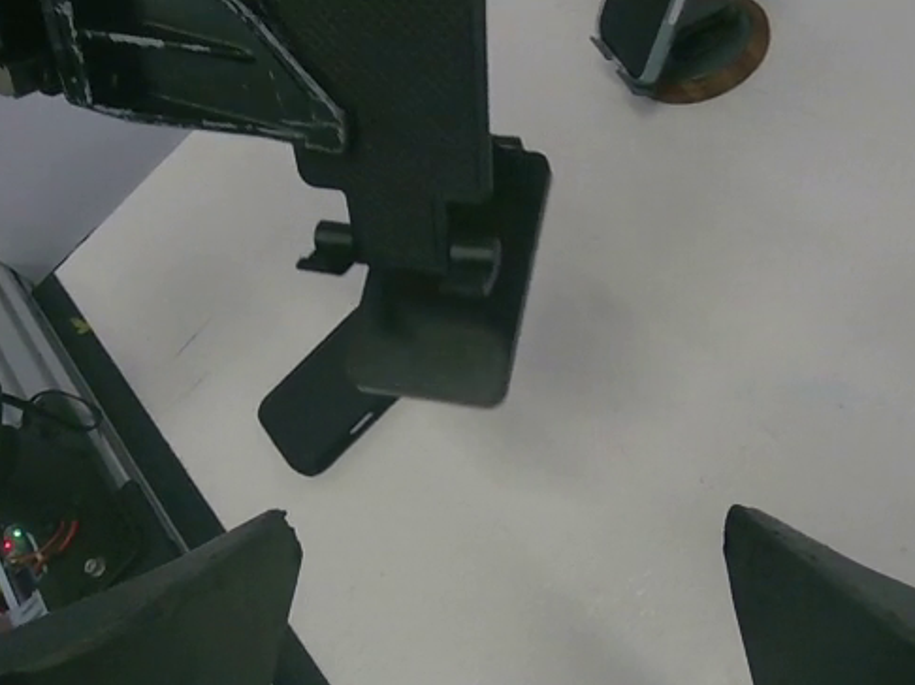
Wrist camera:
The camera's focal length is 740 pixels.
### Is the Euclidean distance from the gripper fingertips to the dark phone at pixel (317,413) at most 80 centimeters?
yes

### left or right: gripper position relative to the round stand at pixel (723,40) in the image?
left

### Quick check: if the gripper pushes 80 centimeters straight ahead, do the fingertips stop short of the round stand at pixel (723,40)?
no

